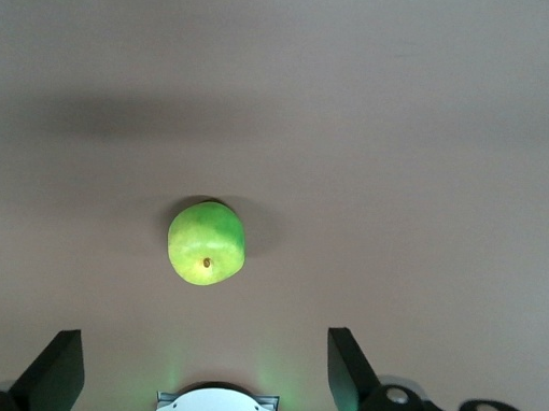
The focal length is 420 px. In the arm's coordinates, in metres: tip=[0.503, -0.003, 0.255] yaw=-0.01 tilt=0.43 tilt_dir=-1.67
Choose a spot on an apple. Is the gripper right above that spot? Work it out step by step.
Apple: pixel (205, 234)
Where the gripper would land: (227, 104)
Error right in the picture ≈ -0.021 m
Error up in the picture ≈ -0.107 m
Picture right, in the arm's axes = (cos(yaw), sin(yaw)) = (cos(-0.01), sin(-0.01)) = (1.000, -0.010)
Picture up, in the arm's axes = (-sin(yaw), cos(yaw)) = (0.010, 1.000)
Move = error right × picture right + error up × picture up = -0.021 × (1.000, -0.010) + (-0.107) × (0.010, 1.000) = (-0.022, -0.107) m
Target = tip + move = (0.503, -0.003) + (-0.022, -0.107) = (0.481, -0.110) m
Length of the move = √((-0.022)² + (-0.107)²) = 0.109 m
Lined up (within 0.02 m)? 0.109 ≥ 0.02, so no
